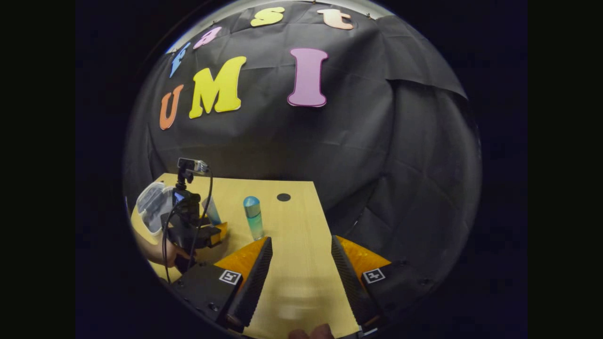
**Quick one: depth of the spot at pixel 199,104 in mm? Tell me briefly.**
About 560 millimetres.

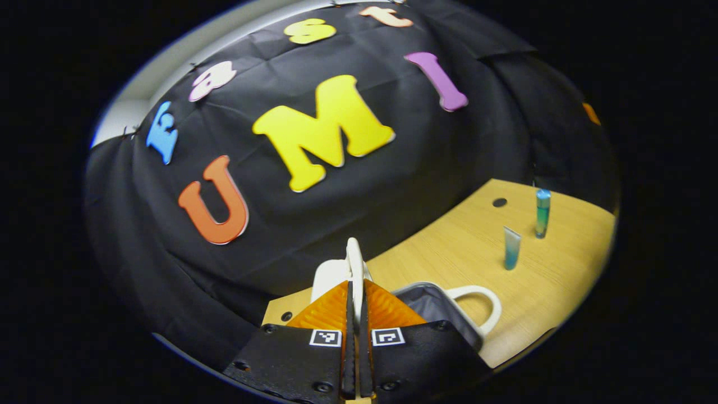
**Quick one: depth of the spot at pixel 248,320 in mm? Tell me briefly.**
About 515 millimetres.

